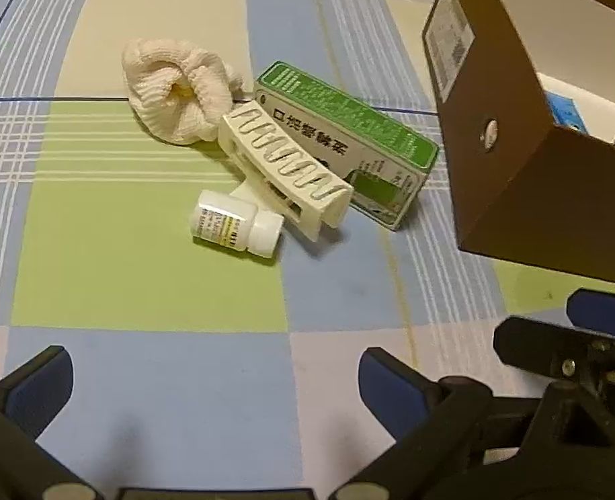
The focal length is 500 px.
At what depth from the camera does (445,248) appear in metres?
0.32

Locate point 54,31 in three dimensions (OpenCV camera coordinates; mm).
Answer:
(-199, -179, 342)

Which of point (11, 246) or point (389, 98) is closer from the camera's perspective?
point (11, 246)

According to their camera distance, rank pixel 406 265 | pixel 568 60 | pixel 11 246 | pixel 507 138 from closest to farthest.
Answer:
1. pixel 11 246
2. pixel 507 138
3. pixel 406 265
4. pixel 568 60

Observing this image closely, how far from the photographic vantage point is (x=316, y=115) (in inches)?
10.95

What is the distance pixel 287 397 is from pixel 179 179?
14.5 cm

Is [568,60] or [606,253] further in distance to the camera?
[568,60]

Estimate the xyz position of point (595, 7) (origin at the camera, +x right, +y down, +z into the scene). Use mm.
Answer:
(290, -224, 386)

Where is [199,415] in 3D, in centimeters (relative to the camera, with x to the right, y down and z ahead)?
(-5.0, 8.0, 22.9)

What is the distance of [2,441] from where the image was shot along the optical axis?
0.07 meters

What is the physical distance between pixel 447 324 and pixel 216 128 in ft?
0.59

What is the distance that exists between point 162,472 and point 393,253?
0.597 ft

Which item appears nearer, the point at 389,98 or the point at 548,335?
the point at 548,335

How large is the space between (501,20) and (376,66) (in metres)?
0.14

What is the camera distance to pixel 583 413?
0.09m

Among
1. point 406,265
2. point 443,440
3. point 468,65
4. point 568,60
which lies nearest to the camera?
point 443,440

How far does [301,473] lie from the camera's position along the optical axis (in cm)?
22.6

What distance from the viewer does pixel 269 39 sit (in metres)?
0.39

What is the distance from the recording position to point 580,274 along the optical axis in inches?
13.16

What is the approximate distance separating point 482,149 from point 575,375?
18.5 cm

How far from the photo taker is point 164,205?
0.28 metres

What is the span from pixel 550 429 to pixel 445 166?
300 millimetres

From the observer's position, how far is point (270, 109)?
29.1cm
